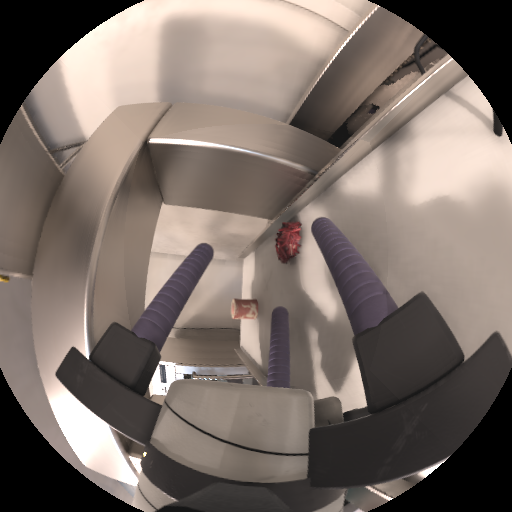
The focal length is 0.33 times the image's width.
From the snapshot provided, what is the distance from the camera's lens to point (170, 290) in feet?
0.261

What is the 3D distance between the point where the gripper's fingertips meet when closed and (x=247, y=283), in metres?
0.239

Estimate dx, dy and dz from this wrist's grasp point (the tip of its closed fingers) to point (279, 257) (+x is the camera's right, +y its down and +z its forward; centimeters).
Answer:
(1.6, -0.6, 4.6)

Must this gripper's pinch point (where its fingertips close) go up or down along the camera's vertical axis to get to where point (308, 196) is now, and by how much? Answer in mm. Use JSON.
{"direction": "up", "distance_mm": 69}

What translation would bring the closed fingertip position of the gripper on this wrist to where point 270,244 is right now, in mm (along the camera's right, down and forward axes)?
(13, -26, 125)

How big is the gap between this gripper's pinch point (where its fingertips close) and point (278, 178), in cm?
8.8

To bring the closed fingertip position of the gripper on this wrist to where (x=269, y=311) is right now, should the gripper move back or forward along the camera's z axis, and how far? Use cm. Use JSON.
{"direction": "forward", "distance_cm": 9.8}

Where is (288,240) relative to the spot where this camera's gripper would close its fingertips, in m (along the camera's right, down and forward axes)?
(0.024, -0.024, 0.036)

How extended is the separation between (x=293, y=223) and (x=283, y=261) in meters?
0.044

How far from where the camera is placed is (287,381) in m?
0.094

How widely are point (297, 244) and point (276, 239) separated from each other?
28mm

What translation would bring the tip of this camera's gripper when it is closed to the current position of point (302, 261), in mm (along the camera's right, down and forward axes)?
(39, -2, 32)

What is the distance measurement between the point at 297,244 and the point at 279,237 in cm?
2.3

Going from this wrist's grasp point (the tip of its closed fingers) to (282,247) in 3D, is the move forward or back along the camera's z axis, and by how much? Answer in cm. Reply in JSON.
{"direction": "forward", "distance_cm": 4.1}

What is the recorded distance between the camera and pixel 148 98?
0.148 metres

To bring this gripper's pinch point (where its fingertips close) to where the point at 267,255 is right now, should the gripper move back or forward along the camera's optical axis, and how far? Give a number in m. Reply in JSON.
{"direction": "forward", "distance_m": 0.132}

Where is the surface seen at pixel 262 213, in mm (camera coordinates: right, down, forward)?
(9, -59, 229)

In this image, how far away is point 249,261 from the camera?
14.78 inches

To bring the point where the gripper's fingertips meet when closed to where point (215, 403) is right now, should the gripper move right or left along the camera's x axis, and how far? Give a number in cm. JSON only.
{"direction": "left", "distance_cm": 2.0}

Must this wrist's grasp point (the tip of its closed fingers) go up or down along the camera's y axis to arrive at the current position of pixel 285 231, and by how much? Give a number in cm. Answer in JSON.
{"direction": "up", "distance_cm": 3.4}
